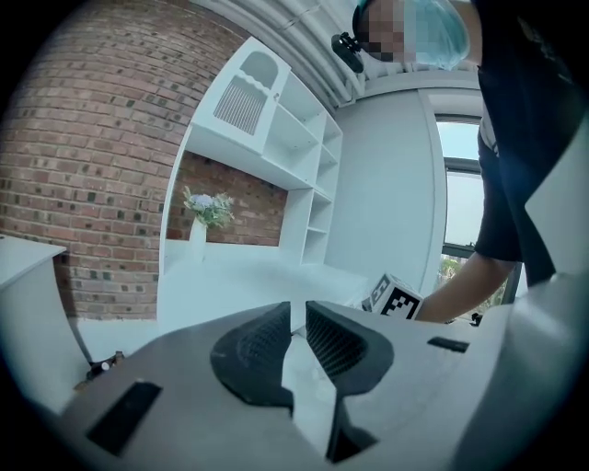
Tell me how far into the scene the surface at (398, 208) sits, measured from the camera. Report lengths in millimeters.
That's 1042 millimeters.
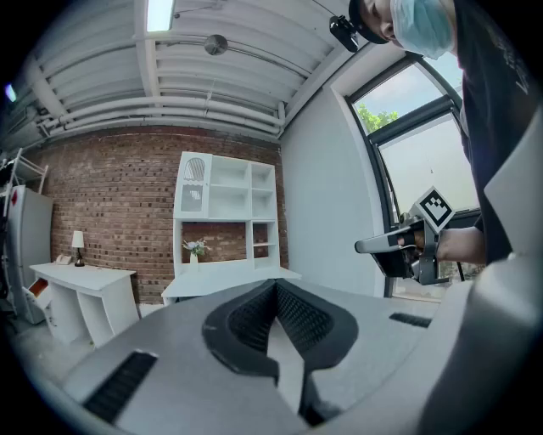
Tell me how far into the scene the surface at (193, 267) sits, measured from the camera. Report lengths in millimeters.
That's 1086 millimeters.
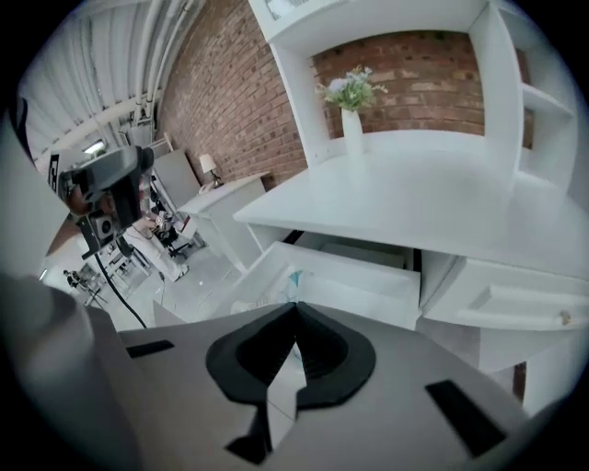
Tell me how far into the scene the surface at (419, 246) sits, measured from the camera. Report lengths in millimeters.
That's 115 millimeters.
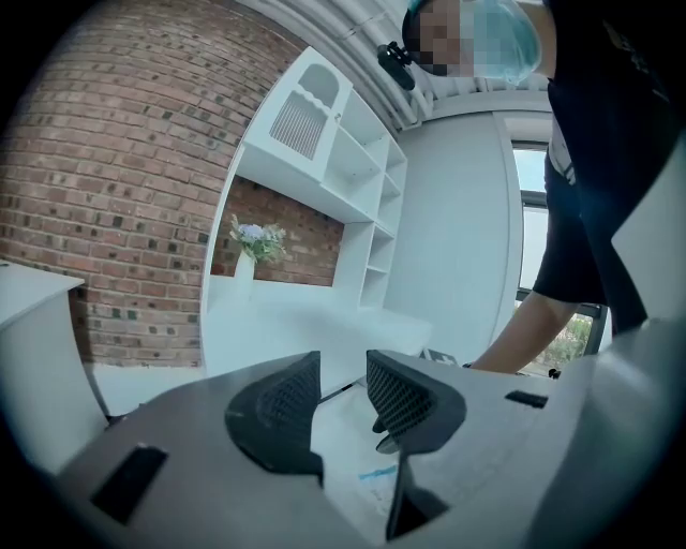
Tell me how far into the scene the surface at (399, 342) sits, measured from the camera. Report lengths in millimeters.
That's 547 millimeters.
